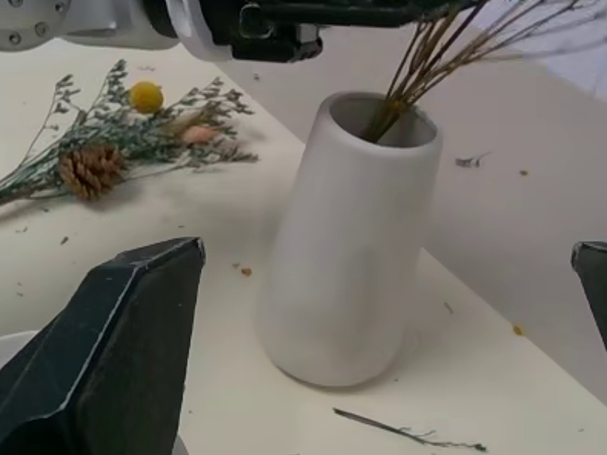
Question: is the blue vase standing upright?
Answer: It's upright, but it's white, not blue.

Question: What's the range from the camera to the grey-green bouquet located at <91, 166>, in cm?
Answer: approximately 38.1 centimeters

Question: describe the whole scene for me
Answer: A white vase holding thin brown stems stands on a pale surface, with a dark gripper finger on either side of the view. Behind it to the left lies a bunch of dried greenery with a pine cone and a round yellow flower. Small bits of plant debris are scattered around, and black and white robot hardware shows at the top.

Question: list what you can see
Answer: A white vase with dry stems in it, a dried bouquet with a pine cone and a yellow ball flower, loose plant bits, part of another robot arm or gripper, and dark gripper fingers at the edges.

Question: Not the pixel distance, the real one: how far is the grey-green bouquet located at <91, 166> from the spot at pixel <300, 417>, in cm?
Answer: approximately 20.0 centimeters

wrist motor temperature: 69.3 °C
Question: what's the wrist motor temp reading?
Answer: 69.3 °C

